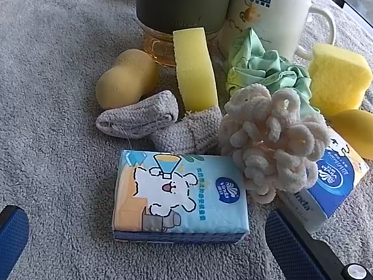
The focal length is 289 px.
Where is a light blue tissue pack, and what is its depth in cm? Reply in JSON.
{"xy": [178, 199], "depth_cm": 15.5}
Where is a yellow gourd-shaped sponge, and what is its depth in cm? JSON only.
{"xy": [124, 78], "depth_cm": 21.9}
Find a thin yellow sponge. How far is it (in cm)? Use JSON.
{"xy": [195, 69], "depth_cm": 19.8}
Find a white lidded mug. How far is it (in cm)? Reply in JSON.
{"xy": [271, 4], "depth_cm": 22.2}
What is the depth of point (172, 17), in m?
0.231
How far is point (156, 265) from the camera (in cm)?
15.4
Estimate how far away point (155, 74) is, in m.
0.234
